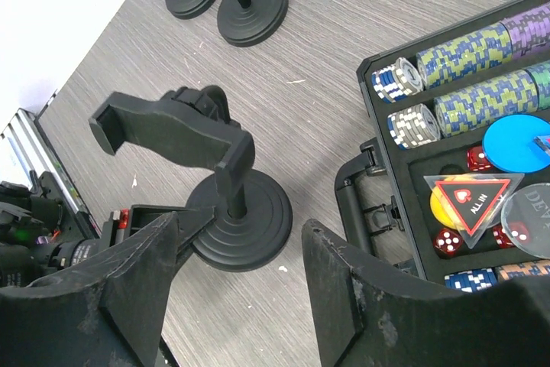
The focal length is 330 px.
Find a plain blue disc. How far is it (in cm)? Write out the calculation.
Location: (514, 153)
Edge pixels: (517, 172), (520, 114)
Size in pixels = √((520 - 517)² + (172 - 114)²) = 58 px
Real size ≈ 4.9 cm
Distance from the camera = focal length × real size / size in pixels = 330 × 4.9 / 58 = 27.9 cm
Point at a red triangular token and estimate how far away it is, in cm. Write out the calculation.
Location: (471, 195)
Edge pixels: (473, 179), (474, 232)
Size in pixels = √((474 - 473)² + (232 - 179)²) = 53 px
Real size ≈ 4.5 cm
Distance from the camera = focal length × real size / size in pixels = 330 × 4.5 / 53 = 28.0 cm
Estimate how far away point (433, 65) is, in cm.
30.3
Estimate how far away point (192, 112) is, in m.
0.151
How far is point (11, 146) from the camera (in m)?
0.714
